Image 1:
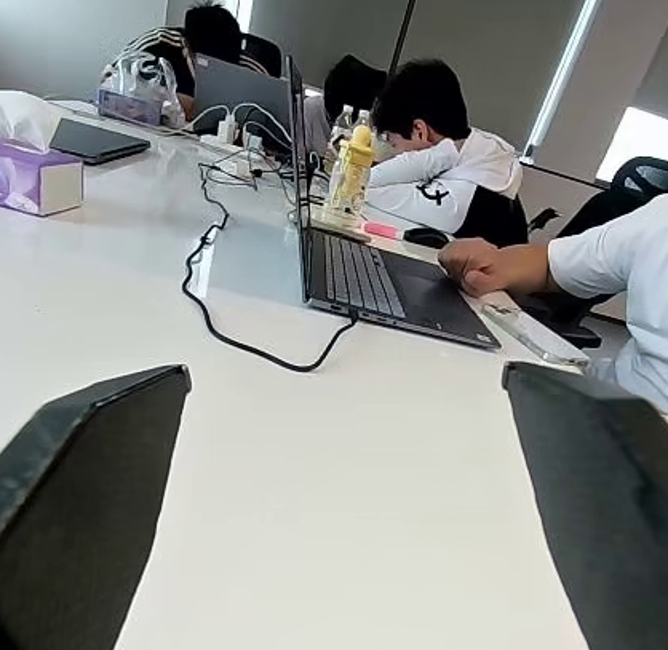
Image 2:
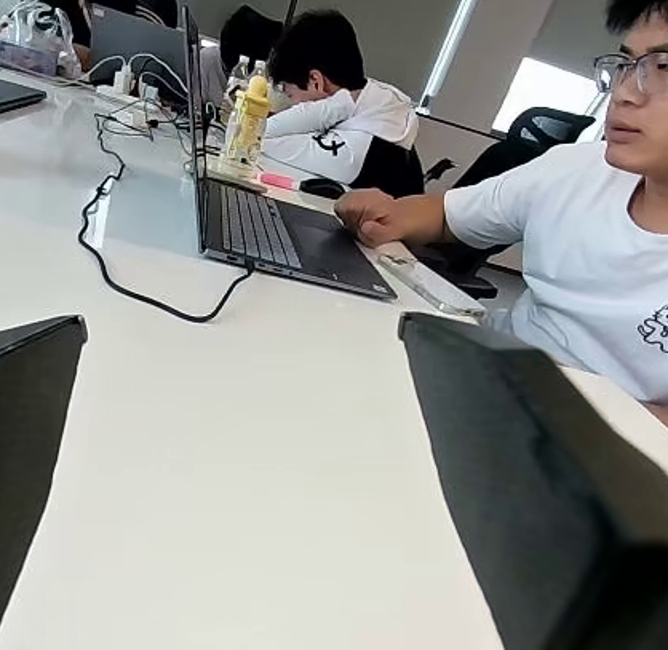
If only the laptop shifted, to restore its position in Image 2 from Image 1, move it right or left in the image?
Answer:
left
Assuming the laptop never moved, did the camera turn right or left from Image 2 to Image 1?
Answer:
left
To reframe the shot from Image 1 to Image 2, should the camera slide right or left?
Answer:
right
